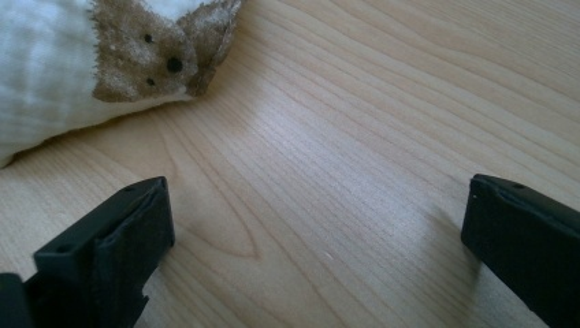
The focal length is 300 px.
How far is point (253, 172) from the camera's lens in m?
0.104

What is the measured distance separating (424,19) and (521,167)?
0.082m

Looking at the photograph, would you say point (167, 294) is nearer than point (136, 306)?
No

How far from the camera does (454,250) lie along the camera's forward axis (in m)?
0.093

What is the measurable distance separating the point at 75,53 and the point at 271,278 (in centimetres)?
8.7

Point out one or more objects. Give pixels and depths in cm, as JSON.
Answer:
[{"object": "cloth", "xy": [62, 75], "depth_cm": 8.7}]

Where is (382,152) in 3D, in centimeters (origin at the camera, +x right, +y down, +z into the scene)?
(3.4, -0.5, 10.9)

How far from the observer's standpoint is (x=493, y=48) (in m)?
0.134

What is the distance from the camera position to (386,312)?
85 mm

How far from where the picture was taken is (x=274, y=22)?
0.459ft

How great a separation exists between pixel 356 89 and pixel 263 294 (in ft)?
0.279

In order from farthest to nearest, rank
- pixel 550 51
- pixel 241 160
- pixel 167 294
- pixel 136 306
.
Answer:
pixel 550 51 → pixel 241 160 → pixel 167 294 → pixel 136 306

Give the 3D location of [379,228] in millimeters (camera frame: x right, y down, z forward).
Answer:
(29, 21, 96)

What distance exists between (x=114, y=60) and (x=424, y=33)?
12.9 centimetres

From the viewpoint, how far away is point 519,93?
0.122 meters

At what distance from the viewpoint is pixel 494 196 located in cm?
7.3

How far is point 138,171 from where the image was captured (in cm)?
10.4

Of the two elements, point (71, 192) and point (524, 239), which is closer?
point (524, 239)
